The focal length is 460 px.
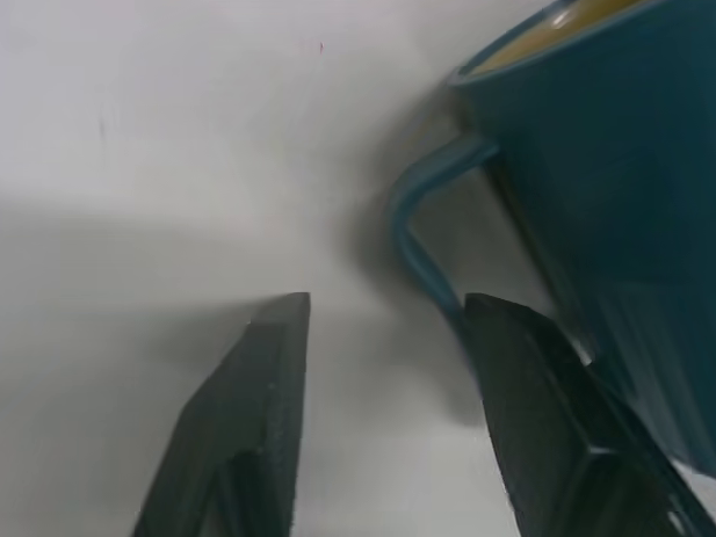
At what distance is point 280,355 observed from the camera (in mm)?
74

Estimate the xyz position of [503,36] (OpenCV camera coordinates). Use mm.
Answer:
(32, -51, 100)

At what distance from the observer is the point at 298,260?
9.8cm

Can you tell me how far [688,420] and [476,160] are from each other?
0.195ft

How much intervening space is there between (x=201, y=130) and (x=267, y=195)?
0.017m

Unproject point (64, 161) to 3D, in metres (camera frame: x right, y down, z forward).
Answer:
(-0.053, -0.019, 0.081)

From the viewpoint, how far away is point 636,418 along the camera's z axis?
63 mm

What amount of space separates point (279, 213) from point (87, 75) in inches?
1.63

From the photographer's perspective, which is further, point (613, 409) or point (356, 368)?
point (356, 368)

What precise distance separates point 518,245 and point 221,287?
6.9 centimetres

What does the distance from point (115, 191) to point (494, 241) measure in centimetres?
8.3

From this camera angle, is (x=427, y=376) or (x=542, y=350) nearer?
(x=542, y=350)

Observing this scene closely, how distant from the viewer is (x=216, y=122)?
3.45 inches

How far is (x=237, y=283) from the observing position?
95 millimetres

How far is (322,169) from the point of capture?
0.096m

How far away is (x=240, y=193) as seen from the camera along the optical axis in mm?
92

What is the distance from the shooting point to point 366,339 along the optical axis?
0.348ft

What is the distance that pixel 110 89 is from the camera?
8.1 centimetres

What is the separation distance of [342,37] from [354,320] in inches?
2.37

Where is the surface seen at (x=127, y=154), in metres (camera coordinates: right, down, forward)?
(-0.043, -0.021, 0.084)
